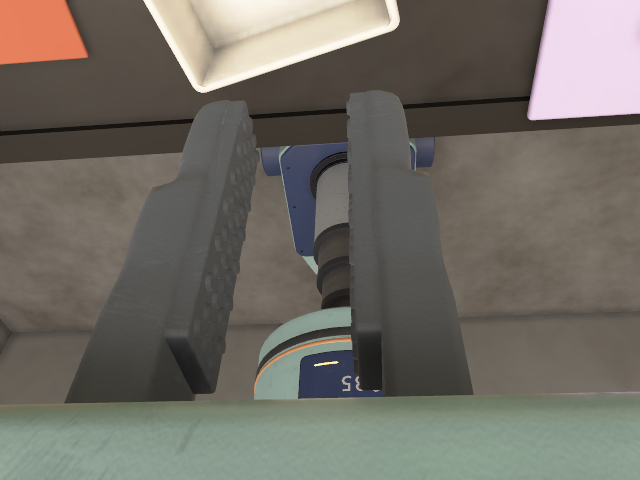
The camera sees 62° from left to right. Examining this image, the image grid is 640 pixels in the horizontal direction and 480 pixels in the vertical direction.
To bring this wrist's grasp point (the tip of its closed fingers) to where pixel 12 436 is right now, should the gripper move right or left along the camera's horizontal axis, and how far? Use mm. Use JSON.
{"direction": "left", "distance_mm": 22}

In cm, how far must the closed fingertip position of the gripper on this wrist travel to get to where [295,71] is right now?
47.7

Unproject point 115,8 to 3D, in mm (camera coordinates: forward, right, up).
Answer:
(539, -208, 235)

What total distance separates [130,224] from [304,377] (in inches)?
47.89

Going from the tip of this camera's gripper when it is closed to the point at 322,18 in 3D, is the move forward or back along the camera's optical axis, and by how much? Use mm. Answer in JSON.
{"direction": "forward", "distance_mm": 382}

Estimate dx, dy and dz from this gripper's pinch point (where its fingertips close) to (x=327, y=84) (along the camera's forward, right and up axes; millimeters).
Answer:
(463, 12, 136)

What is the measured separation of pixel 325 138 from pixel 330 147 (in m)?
0.642

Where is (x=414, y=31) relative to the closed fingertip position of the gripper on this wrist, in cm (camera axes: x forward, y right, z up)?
(41.8, 10.1, 17.8)

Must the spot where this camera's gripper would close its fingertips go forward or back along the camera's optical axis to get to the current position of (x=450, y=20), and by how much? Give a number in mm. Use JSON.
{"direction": "forward", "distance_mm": 410}

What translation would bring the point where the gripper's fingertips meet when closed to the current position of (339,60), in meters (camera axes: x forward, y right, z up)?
(0.443, 0.025, 0.156)

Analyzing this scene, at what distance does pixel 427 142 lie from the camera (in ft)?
4.510

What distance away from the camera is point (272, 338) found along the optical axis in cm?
89.0

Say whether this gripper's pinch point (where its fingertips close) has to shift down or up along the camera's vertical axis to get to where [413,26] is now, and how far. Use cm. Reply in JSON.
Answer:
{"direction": "up", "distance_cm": 18.2}

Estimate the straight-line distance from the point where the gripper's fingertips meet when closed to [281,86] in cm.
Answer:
48.7

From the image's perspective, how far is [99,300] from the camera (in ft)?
6.857

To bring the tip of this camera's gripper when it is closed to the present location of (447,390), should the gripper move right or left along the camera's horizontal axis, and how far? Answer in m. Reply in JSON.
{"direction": "right", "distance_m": 0.018}

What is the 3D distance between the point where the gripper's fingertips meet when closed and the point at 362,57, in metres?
0.470

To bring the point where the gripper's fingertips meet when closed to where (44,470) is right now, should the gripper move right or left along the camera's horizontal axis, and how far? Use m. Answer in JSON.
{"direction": "left", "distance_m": 0.018}

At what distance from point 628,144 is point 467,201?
47.2cm

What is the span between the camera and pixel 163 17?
45.8 centimetres
